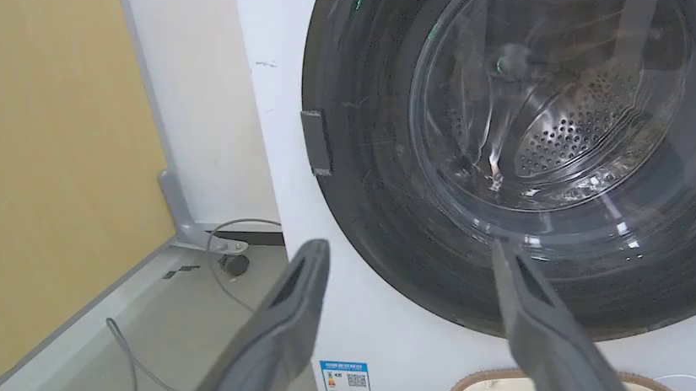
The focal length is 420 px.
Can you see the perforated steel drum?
Yes.
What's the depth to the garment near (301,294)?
I can't see the garment here.
